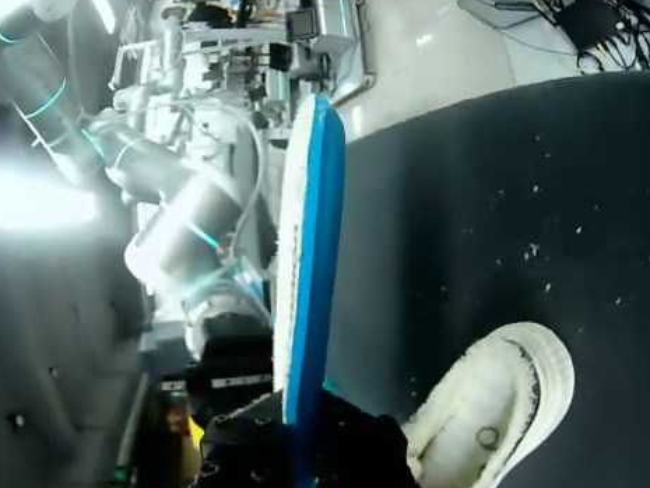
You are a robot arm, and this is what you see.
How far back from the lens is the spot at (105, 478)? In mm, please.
1755mm
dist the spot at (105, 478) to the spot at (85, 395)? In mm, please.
1255mm
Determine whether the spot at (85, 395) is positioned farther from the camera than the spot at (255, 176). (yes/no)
yes
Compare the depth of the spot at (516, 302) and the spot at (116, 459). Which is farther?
the spot at (116, 459)
